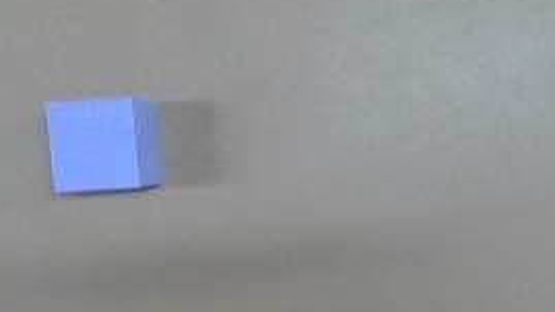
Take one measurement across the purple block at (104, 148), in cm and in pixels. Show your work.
Physical size ≈ 6.2 cm
Edge pixels: (101, 97), (107, 192)
Size in the image = √((107 − 101)² + (192 − 97)²) = 95 px
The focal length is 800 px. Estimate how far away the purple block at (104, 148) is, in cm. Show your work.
Depth = focal length × physical size ÷ size in the image = 800 × 6.2 ÷ 95 = 52.2 cm
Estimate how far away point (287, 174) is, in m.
0.584
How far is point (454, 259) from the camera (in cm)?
58.6
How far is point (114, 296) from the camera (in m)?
0.609
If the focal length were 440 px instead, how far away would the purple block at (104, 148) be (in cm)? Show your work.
Depth = focal length × physical size ÷ size in the image = 440 × 6.2 ÷ 95 = 28.7 cm
